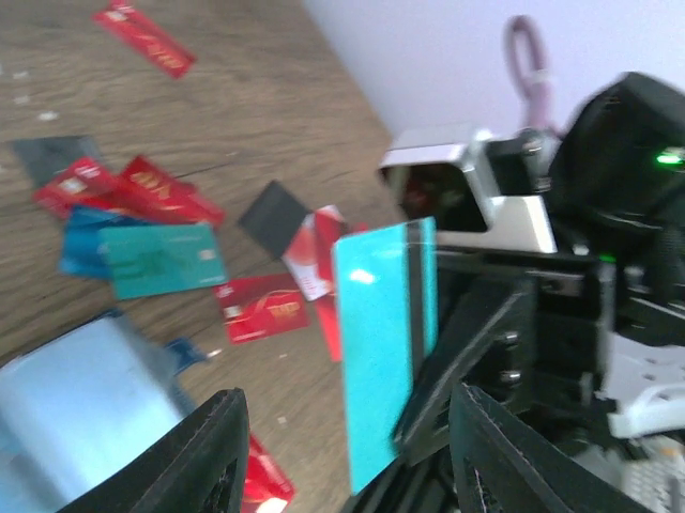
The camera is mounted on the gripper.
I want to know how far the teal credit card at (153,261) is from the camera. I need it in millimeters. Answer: 308 millimeters
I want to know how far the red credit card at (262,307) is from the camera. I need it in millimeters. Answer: 360 millimeters
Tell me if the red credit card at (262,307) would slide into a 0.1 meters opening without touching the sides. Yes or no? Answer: yes
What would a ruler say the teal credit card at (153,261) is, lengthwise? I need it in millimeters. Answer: 84 millimeters
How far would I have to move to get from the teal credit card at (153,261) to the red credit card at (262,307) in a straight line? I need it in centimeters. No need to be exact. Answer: 10 centimeters
